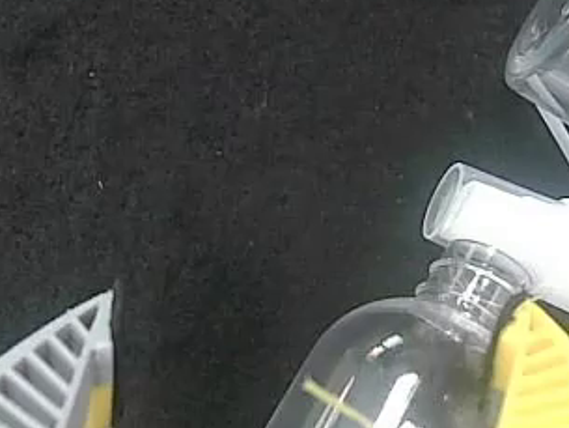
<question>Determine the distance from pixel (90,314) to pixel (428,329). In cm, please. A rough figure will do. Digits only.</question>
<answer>5</answer>
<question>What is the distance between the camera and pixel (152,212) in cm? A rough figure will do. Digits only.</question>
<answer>18</answer>
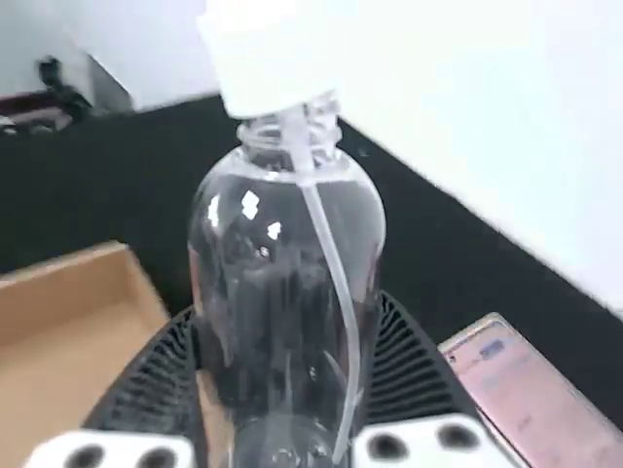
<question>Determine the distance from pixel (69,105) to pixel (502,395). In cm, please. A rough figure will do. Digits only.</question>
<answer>157</answer>
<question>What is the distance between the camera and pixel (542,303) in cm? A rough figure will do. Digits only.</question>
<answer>36</answer>
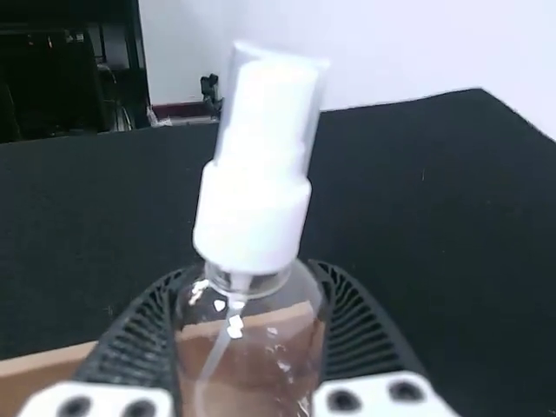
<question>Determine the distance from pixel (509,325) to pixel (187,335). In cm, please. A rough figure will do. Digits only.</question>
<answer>19</answer>
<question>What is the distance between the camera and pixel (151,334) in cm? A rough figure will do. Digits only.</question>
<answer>9</answer>
